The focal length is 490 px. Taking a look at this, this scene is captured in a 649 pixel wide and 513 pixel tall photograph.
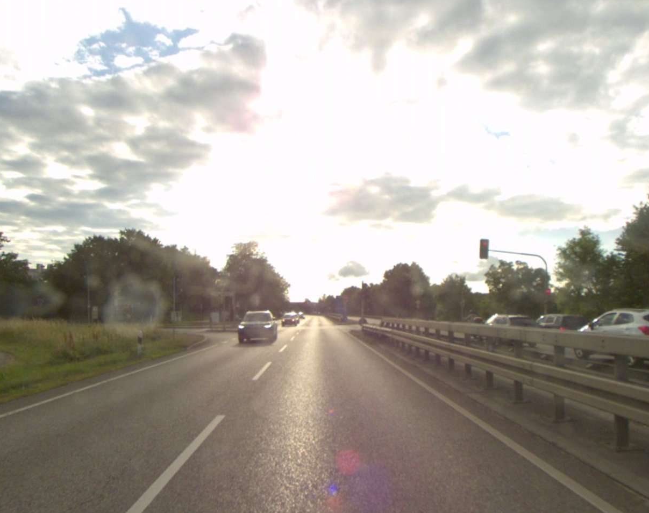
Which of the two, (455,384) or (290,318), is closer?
(455,384)

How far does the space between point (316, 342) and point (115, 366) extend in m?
11.4

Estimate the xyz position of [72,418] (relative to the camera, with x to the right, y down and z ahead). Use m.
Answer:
(-4.21, 2.70, 7.83)

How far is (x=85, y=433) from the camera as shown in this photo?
6.73 metres

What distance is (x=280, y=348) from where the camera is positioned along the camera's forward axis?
2143 cm

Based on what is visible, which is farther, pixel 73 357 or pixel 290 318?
pixel 290 318

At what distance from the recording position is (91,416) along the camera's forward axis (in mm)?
7853

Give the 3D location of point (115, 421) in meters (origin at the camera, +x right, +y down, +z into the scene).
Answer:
(-3.33, 2.63, 7.44)

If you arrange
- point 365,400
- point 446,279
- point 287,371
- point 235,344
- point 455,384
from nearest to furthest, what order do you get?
point 365,400, point 455,384, point 287,371, point 235,344, point 446,279

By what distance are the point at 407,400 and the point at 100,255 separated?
60899mm

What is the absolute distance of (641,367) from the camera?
4418 mm

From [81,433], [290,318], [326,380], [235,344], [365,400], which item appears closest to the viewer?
[81,433]

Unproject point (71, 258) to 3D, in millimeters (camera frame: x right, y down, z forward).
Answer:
(-33205, 537, 64165)

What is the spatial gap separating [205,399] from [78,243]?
63306 millimetres

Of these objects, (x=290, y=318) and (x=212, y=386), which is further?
(x=290, y=318)

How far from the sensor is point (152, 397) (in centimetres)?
961

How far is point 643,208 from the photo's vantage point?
31832mm

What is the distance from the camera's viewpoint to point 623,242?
106 feet

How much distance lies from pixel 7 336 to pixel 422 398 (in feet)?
95.9

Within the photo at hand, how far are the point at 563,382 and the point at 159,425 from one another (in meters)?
5.65

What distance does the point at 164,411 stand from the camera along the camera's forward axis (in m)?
8.17

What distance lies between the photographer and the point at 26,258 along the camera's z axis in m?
74.6

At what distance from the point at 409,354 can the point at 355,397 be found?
804 cm
